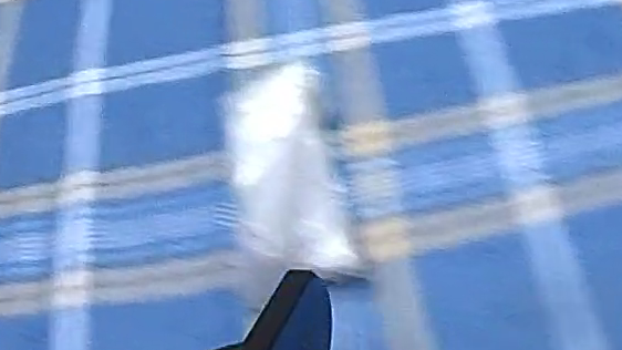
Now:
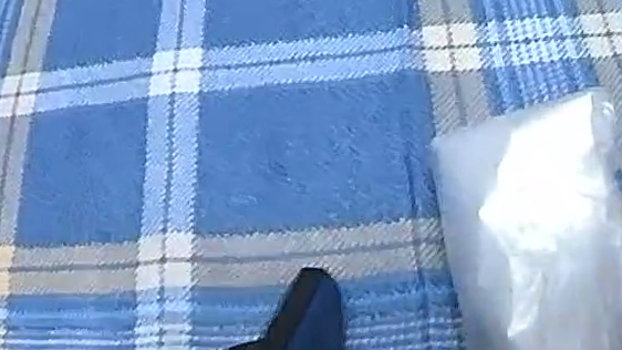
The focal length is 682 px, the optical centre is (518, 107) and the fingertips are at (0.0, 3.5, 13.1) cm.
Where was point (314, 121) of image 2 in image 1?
[167, 102]
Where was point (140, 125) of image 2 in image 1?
[64, 116]
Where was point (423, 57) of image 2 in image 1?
[232, 60]
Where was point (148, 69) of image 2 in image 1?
[70, 83]
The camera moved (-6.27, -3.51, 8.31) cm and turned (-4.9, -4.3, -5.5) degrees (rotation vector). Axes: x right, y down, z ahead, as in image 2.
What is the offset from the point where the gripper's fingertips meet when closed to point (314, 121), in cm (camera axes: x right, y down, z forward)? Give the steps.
In image 1: (167, 102)
Lens distortion: noticeable, but triangulation still works here
With the camera's turn undone = (167, 102) rotated by (4.9, 4.3, 5.5) degrees = (232, 14)
Parallax in y = 14 - 121 = -107 px
Pixels from centre = 14 - 107 = -93 px
Depth = (focal length * move down - pixels from centre * move ahead) / parallax = (682 * (-3.51) - (-93) * 8.31) / (-107) = (-2393.82 - (-772.83)) / (-107) = -1620.99 / (-107) = 15.1 cm
Right of the camera = (x - centre x) * depth / focal length = (314 - 518) * 15.1 / 682 = -4.5 cm
Down from the camera = (y - centre y) * depth / focal length = (121 - 107) * 15.1 / 682 = 0.3 cm
From the fingertips = (right, down, depth) - fingertips = (-4.5, 0.3, 15.1) - (0.0, 3.5, 13.1) = (-4.5, -3.2, 2.0) cm
If I closed now, would that point be between the fingertips? no
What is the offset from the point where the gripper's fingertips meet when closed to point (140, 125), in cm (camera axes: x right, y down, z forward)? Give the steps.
In image 1: (64, 116)
Lens distortion: too large to triangulate
Depth by eye ≈ 14.0 cm
Right of the camera ≈ -8.7 cm
Down from the camera ≈ 0.4 cm
From the fingertips = (right, down, depth) - fingertips = (-8.7, 0.4, 14.0) - (0.0, 3.5, 13.1) = (-8.7, -3.1, 0.9) cm
If I closed now, would that point be between the fingertips? no
